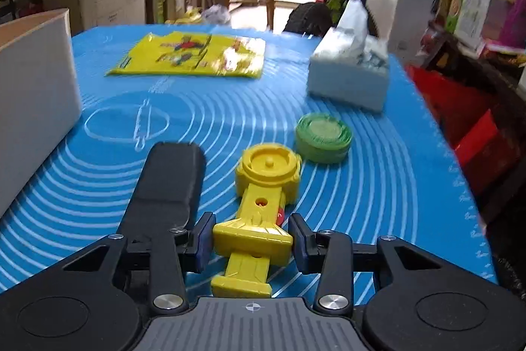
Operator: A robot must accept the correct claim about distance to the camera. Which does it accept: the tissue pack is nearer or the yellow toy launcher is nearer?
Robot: the yellow toy launcher is nearer
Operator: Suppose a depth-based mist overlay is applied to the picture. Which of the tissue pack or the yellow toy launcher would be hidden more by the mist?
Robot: the tissue pack
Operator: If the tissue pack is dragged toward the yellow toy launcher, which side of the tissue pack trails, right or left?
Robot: right
